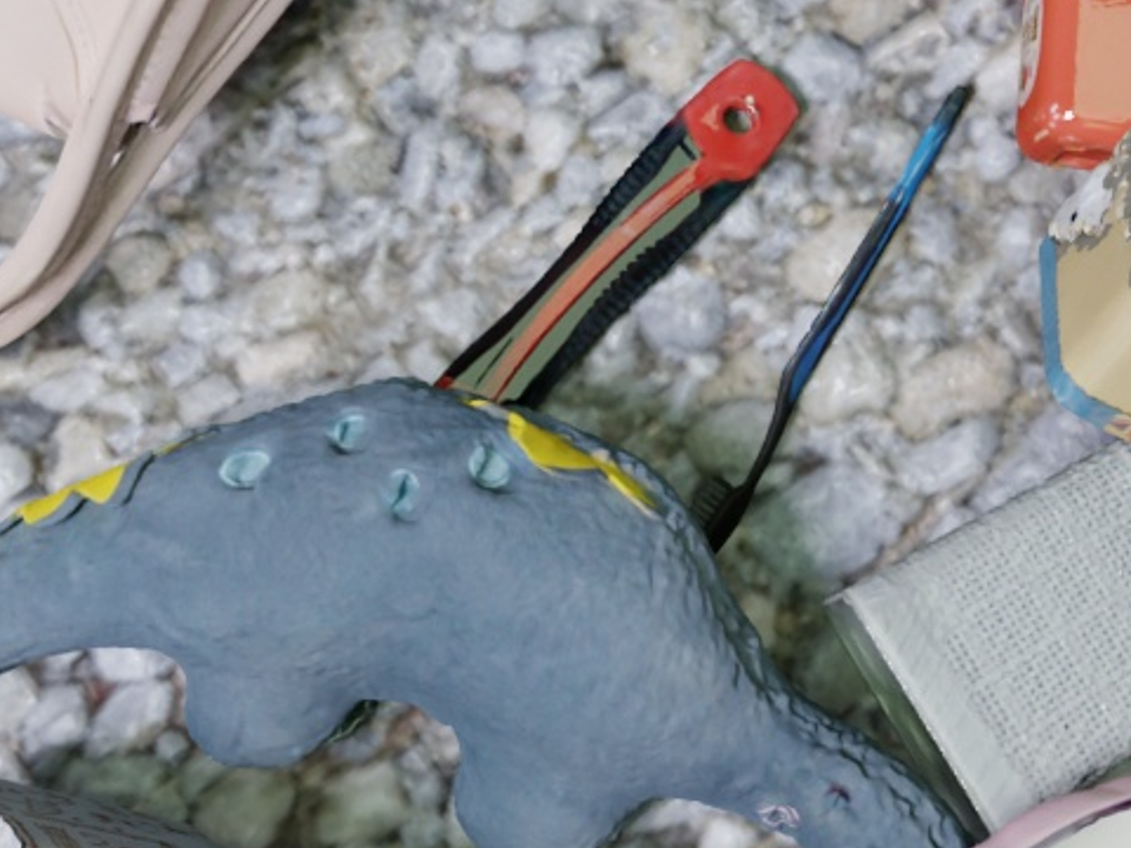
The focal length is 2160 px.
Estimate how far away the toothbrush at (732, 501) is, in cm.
72.6
